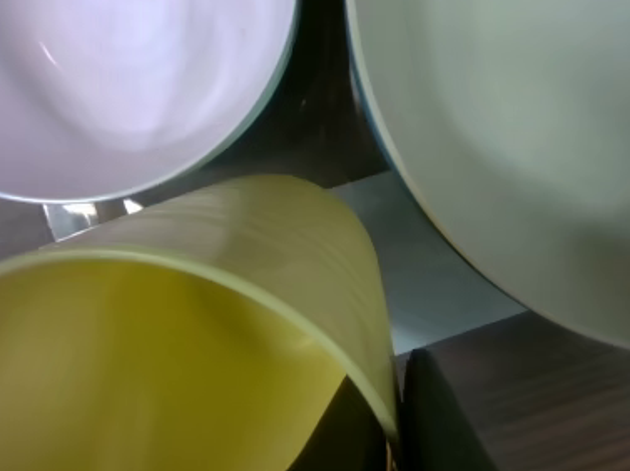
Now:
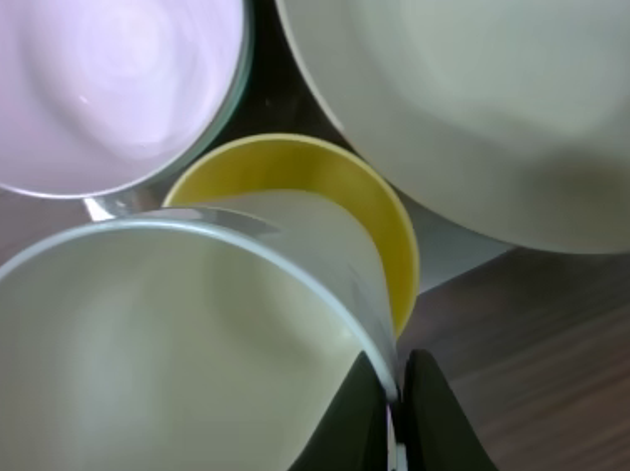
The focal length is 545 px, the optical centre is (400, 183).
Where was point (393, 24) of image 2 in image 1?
[458, 40]
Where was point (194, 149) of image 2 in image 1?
[200, 162]
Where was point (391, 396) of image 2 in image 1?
on the gripper
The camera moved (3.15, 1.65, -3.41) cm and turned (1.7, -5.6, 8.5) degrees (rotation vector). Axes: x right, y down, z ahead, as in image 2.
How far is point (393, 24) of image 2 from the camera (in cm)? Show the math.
Same point in image 1: (458, 40)
Lens distortion: small
With the camera's turn undone = (458, 40) rotated by (-1.7, 5.6, -8.5) degrees = (491, 44)
Parallax in x = 491 − 393 = 98 px
Pixels from centre = 491 − 400 = 91 px
Depth = (focal length × move right − pixels from centre × move ahead) ÷ parallax = (545 × 3.15 − 91 × (-3.41)) ÷ 98 = (1716.75 − (-310.31)) ÷ 98 = 2027.06 ÷ 98 = 20.7 cm
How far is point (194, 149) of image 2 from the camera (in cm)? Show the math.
Same point in image 1: (200, 162)
Lens distortion: small
With the camera's turn undone = (200, 162) rotated by (-1.7, 5.6, -8.5) degrees = (259, 204)
Parallax in x = 259 − 194 = 65 px
Pixels from centre = 259 − 400 = -141 px
Depth = (focal length × move right − pixels from centre × move ahead) ÷ parallax = (545 × 3.15 − (-141) × (-3.41)) ÷ 65 = (1716.75 − 480.81) ÷ 65 = 1235.94 ÷ 65 = 19.0 cm
